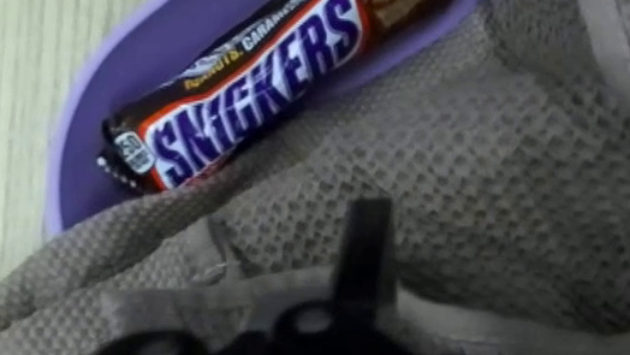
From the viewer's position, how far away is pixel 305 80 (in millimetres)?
249

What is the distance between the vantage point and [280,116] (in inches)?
10.46

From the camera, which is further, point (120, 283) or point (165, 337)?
point (120, 283)

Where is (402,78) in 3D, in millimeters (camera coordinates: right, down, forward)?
(27, -30, 265)

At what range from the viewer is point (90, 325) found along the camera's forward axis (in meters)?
0.242

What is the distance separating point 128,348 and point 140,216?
152 millimetres

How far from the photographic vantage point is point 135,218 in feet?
0.864

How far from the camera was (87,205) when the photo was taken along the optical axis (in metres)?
0.277

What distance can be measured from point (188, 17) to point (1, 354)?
10.5 cm

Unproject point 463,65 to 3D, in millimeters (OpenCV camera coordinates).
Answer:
(44, -33, 256)

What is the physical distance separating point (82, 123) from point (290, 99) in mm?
64

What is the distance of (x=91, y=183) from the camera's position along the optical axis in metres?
0.278

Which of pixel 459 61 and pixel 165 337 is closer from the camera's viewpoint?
pixel 165 337

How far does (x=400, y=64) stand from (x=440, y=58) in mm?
14

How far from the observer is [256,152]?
266 mm

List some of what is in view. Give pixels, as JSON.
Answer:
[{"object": "brown cloth", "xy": [556, 188]}]

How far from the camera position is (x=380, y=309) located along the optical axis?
0.383 ft
